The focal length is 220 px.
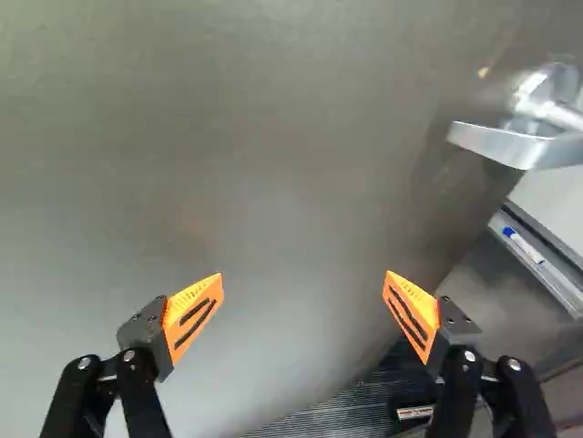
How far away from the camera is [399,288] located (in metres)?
0.15

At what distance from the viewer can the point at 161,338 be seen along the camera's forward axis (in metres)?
0.11

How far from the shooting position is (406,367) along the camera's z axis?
0.94 metres

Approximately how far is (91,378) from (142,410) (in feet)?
0.12

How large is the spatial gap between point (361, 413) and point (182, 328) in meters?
0.99

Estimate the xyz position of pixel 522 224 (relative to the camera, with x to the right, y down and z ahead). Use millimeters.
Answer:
(601, -8, 572)

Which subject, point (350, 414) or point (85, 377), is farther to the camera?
point (350, 414)

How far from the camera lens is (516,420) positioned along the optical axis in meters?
0.08

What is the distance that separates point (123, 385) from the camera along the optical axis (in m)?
0.09

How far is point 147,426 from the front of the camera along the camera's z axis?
76 mm

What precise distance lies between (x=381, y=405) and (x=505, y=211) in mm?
822

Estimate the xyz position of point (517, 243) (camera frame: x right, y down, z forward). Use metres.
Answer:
(0.554, 0.041, 0.539)

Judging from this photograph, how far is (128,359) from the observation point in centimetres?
9.9

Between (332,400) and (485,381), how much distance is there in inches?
37.93

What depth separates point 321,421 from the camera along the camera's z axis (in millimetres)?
800

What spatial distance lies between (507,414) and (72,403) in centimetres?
18.0

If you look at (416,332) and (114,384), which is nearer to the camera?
(114,384)

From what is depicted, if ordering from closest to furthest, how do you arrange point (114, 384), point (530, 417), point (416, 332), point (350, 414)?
point (530, 417), point (114, 384), point (416, 332), point (350, 414)

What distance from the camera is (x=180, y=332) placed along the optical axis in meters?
0.13

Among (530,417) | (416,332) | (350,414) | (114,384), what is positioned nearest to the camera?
(530,417)

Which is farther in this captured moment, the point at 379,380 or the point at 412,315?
the point at 379,380

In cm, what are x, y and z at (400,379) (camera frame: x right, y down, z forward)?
(42.8, 64.4, 90.9)

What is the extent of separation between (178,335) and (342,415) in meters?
0.98
